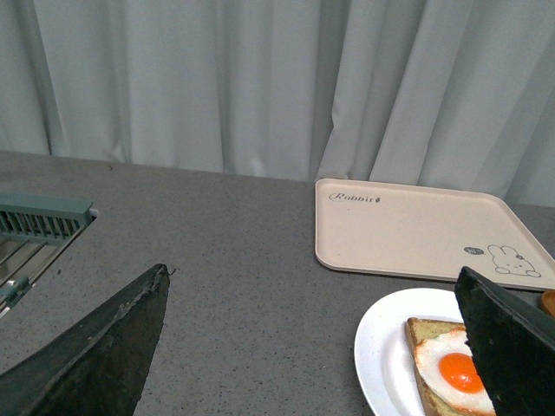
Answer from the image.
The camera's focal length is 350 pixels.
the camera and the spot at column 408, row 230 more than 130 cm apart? No
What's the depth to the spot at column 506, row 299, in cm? 8.2 cm
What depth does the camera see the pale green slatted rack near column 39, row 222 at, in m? 0.620 m
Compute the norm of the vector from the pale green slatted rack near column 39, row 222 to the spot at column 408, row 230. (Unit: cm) 65.8 cm
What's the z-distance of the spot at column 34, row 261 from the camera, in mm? 585 mm
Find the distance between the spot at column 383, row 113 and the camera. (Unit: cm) 63.5 cm
